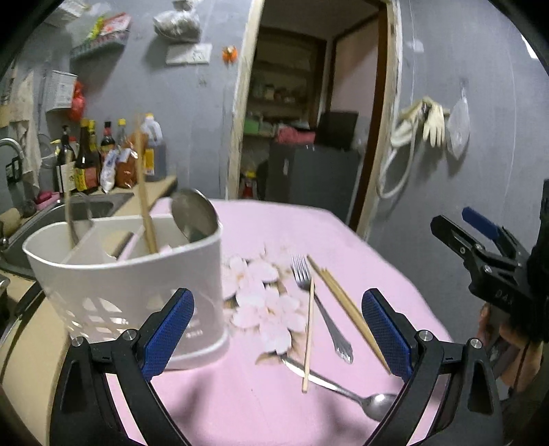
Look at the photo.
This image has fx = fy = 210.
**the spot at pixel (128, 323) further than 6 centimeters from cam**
Yes.

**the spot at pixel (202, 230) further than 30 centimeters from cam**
No.

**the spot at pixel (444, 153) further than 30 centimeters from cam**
Yes.

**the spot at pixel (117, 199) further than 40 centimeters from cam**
Yes.

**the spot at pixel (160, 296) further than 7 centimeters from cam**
Yes.

